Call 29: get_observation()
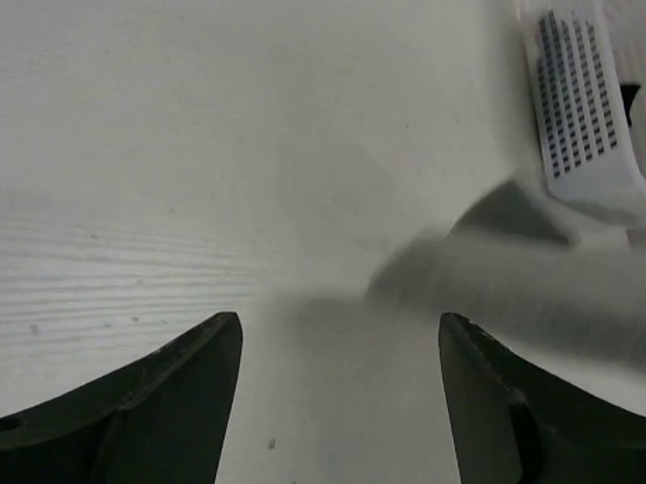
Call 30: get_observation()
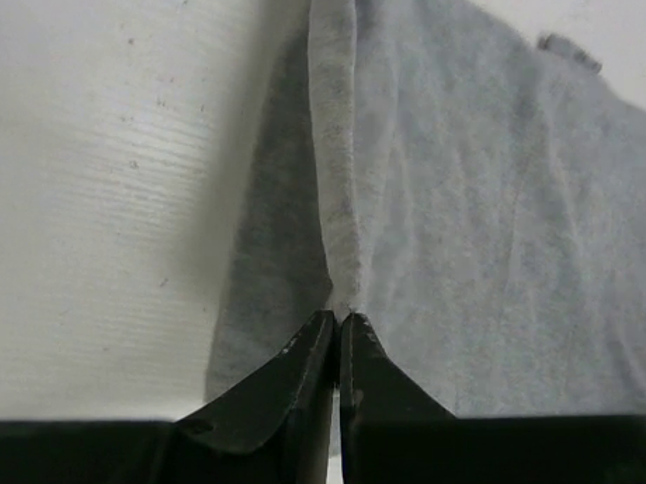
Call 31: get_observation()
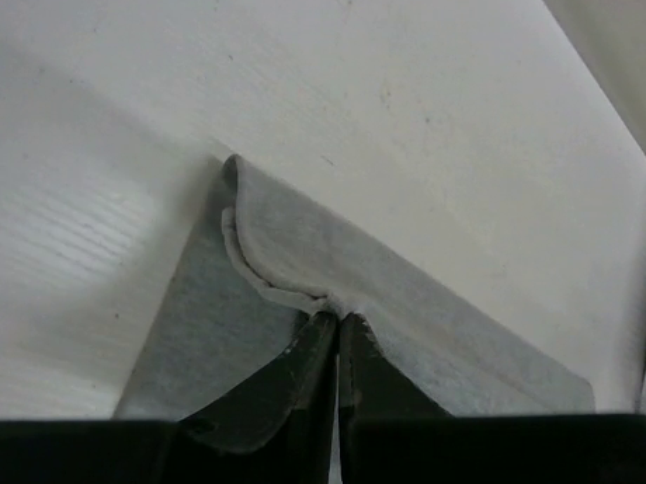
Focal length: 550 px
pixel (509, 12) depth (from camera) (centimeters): 45.7
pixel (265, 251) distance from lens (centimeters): 26.8
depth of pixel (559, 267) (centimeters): 48.7
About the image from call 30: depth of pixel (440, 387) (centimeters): 27.0
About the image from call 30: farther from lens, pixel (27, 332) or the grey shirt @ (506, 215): grey shirt @ (506, 215)
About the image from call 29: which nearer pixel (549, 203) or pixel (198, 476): pixel (198, 476)
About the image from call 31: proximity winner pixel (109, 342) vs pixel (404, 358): pixel (109, 342)
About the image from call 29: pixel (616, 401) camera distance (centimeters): 55.5
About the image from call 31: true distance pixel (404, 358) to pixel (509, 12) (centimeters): 31.3
